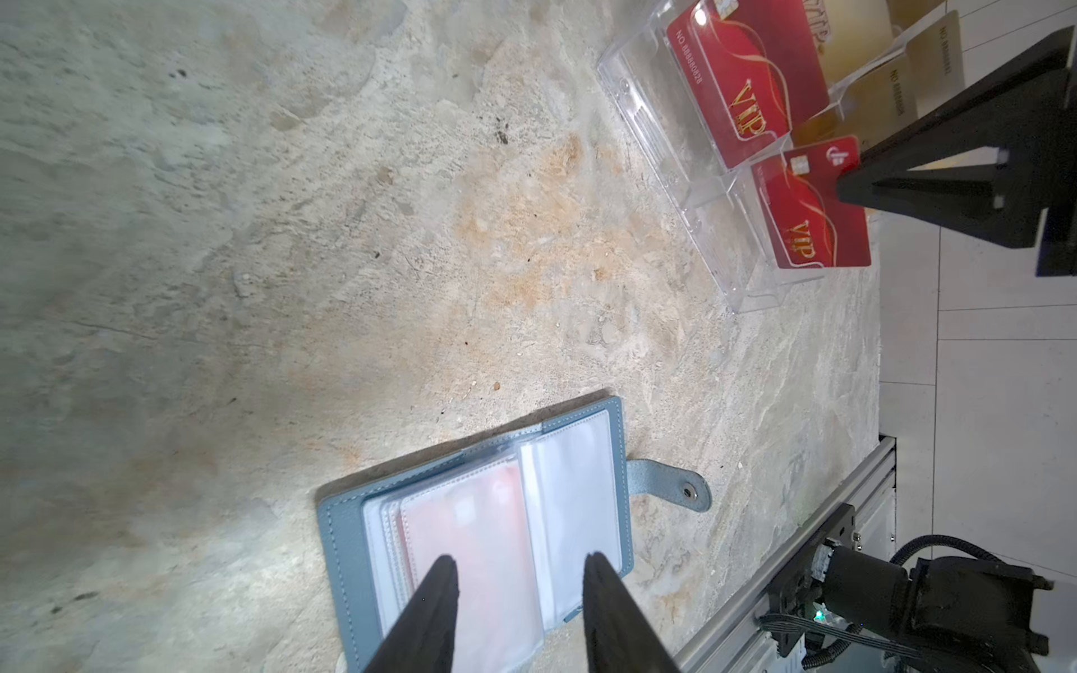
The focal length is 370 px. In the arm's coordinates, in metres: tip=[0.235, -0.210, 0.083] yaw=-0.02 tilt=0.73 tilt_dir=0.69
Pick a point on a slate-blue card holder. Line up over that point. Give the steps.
Slate-blue card holder: pixel (344, 536)
Where the gripper would land: (423, 498)
Gap right in the image ≈ -0.027 m
Gap up in the image ≈ -0.010 m
Image right, in the arm's axes = (cos(yaw), sin(yaw)) = (cos(-0.02), sin(-0.02)) = (1.000, -0.020)
Image up, in the arm's axes = (-sin(yaw), cos(yaw)) = (0.020, 1.000)
Move = gap right * image right + gap up * image up = -0.027 * (1.000, -0.020) + (-0.010) * (0.020, 1.000) = (-0.027, -0.009) m
Goal = tip + move = (0.235, -0.210) + (-0.027, -0.009) = (0.208, -0.219) m
Distance to move = sqrt((-0.027)^2 + (-0.009)^2) = 0.028 m
Lined up to begin with (within 0.02 m)? 0.028 >= 0.02, so no
